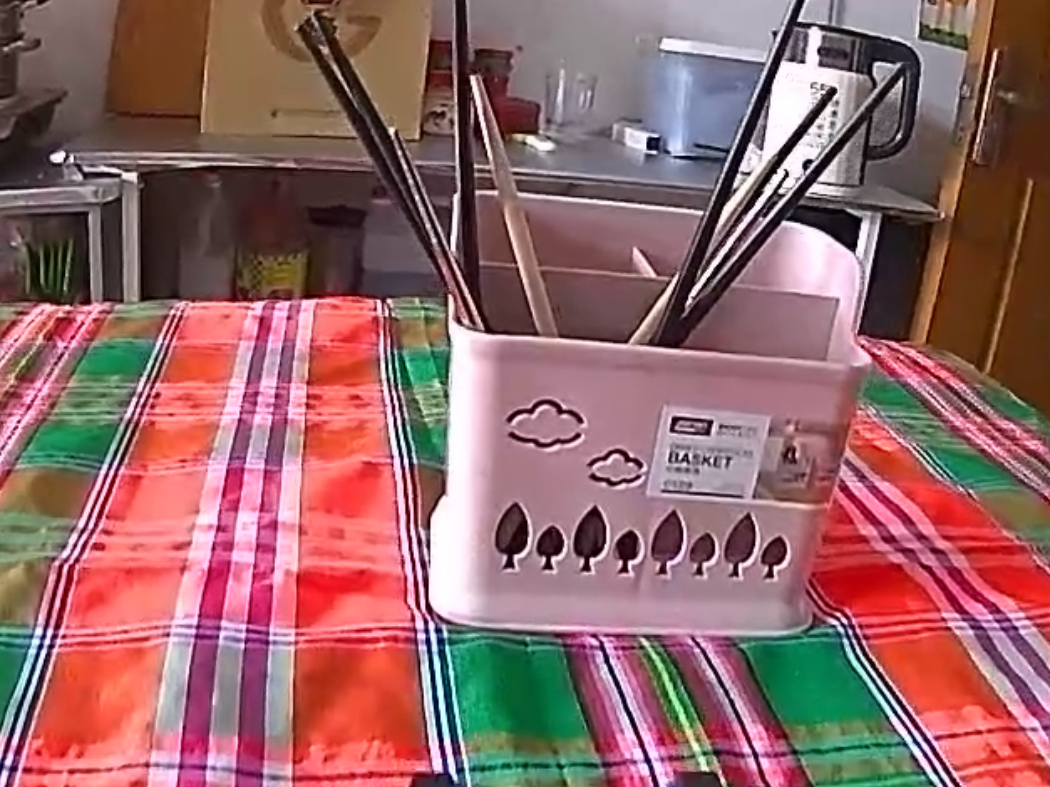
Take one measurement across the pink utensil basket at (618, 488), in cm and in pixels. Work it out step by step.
Actual span ≈ 14.0 cm
Opposite edges: (450, 405), (845, 442)
Span in pixels = √((845 - 450)² + (442 - 405)²) = 397 px
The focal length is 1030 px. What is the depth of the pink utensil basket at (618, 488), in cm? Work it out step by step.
Distance from the camera = focal length · actual span / span in pixels = 1030 · 14.0 / 397 = 36.3 cm
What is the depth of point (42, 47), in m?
1.369
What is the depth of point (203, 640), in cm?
33.5
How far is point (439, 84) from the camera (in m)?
1.480
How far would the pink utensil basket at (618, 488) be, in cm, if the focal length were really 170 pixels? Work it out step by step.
Distance from the camera = focal length · actual span / span in pixels = 170 · 14.0 / 397 = 6.0 cm
